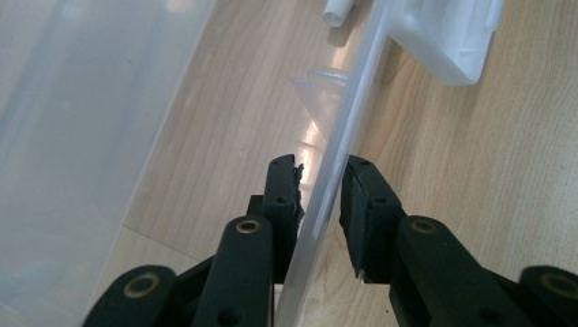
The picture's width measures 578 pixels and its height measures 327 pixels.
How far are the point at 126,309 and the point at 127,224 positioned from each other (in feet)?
0.575

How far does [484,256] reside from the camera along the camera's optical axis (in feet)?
0.491

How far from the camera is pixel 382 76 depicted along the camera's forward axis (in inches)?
6.98

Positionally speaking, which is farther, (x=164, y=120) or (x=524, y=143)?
(x=164, y=120)

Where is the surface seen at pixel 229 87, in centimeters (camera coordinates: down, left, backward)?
(-5.2, 4.0, -20.1)

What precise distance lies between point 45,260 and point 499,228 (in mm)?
295

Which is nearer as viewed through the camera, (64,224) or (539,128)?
(539,128)

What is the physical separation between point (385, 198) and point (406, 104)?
4.39 inches

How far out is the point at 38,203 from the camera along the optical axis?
22.3 centimetres

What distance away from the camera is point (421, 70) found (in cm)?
17.2

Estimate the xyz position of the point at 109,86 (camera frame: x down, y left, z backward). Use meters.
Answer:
(-0.059, 0.137, -0.224)

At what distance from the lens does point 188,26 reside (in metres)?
0.217

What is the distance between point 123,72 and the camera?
22.2 cm

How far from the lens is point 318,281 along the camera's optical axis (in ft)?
0.548

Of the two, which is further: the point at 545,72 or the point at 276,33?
the point at 276,33

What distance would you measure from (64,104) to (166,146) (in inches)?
3.93

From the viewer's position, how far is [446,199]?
0.519 ft

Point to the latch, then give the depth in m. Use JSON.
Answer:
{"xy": [449, 37], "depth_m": 0.111}
